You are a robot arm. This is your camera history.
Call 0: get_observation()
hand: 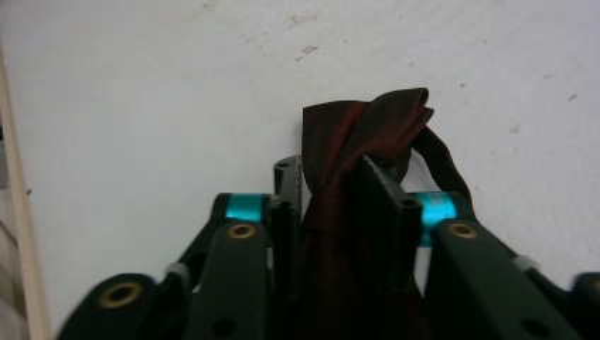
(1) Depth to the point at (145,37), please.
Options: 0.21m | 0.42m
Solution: 0.21m
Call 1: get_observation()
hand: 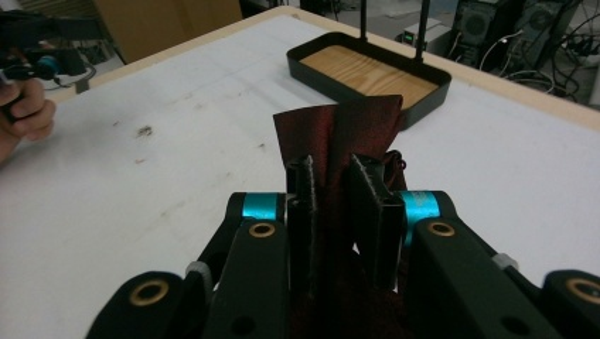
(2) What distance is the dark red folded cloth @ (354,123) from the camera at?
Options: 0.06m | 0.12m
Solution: 0.12m
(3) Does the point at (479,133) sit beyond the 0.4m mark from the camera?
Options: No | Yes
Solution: No
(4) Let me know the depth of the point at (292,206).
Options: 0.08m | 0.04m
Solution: 0.08m
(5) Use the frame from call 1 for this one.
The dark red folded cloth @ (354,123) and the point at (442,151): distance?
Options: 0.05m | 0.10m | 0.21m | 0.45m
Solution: 0.21m
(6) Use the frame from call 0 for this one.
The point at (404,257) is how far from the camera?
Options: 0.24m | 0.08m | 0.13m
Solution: 0.08m
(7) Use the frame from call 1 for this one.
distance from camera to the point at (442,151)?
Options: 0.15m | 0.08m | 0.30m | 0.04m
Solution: 0.30m
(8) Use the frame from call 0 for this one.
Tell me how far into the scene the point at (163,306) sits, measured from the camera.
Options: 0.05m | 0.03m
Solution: 0.05m
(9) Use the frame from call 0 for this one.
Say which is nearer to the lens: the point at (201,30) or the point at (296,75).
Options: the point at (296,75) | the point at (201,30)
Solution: the point at (296,75)
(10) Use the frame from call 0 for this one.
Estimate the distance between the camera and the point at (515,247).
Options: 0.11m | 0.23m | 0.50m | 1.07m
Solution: 0.11m
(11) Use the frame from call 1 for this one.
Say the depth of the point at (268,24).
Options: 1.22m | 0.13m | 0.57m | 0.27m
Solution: 0.57m
